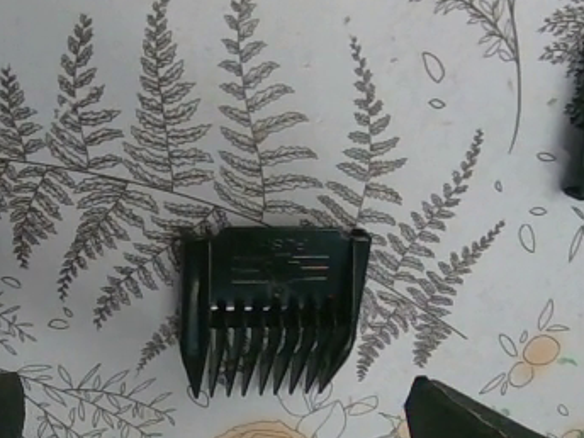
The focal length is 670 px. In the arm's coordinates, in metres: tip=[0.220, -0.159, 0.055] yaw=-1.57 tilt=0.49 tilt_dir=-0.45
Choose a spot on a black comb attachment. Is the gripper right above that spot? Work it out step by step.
Black comb attachment: pixel (270, 294)
Where the gripper would land: (190, 332)
Gap right in the picture ≈ 0.021 m
Gap up in the picture ≈ 0.010 m
Picture right, in the arm's axes = (cos(yaw), sin(yaw)) = (cos(-1.57), sin(-1.57)) = (0.001, -1.000)
Picture up, in the arm's axes = (-sin(yaw), cos(yaw)) = (1.000, 0.001)
Move = gap right · picture right + gap up · picture up = 0.021 · (0.001, -1.000) + 0.010 · (1.000, 0.001) = (0.010, -0.021) m
Target = tip + move = (0.220, -0.159) + (0.010, -0.021) = (0.230, -0.180) m
Distance to move = √(0.010² + (-0.021)²) = 0.023 m
Lined up (within 0.02 m)? 0.023 ≥ 0.02, so no
